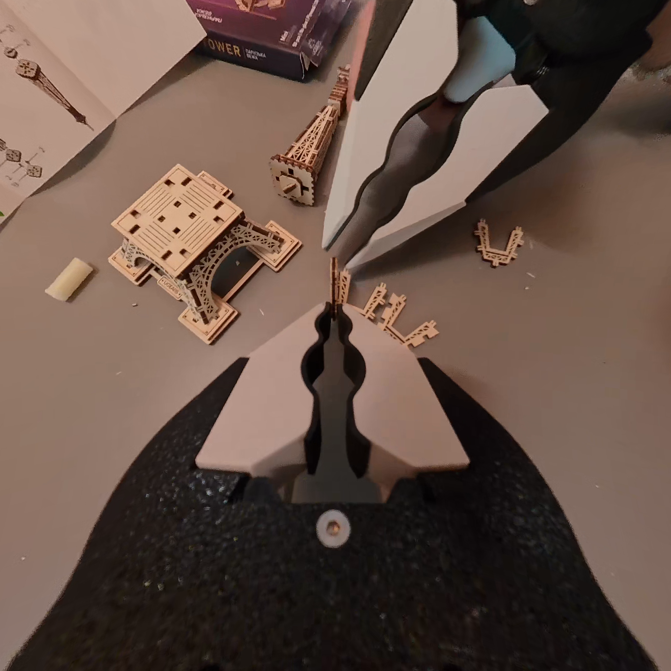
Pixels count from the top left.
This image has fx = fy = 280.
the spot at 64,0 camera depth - 16.3 centimeters.
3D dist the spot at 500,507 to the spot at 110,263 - 21.7 centimeters.
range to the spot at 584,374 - 16.4 centimeters.
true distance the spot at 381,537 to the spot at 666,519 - 20.2 centimeters.
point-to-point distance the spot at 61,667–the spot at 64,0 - 29.4 centimeters.
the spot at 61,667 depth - 3.7 centimeters.
